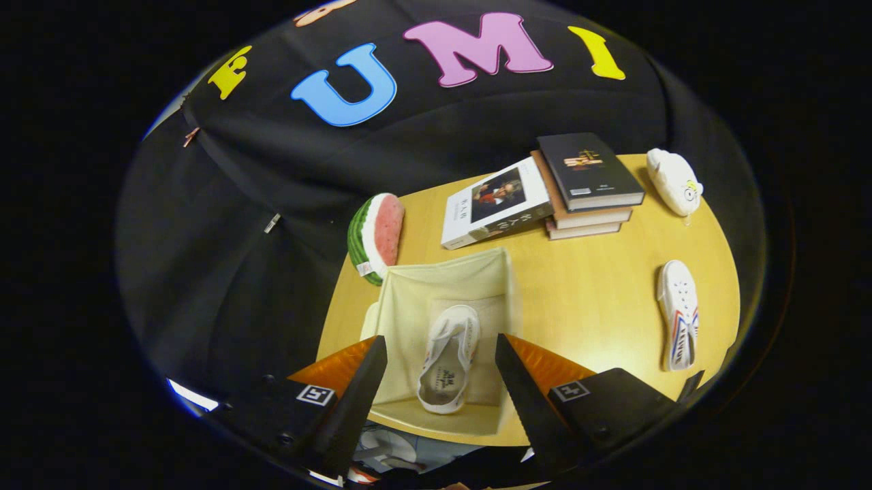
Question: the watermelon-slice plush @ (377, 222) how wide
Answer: approx. 137mm

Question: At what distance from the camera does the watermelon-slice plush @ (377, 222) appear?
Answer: approx. 542mm

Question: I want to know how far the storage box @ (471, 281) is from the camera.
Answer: approx. 351mm

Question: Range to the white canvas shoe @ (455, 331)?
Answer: approx. 397mm

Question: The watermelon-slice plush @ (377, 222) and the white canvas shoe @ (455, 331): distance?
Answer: approx. 351mm

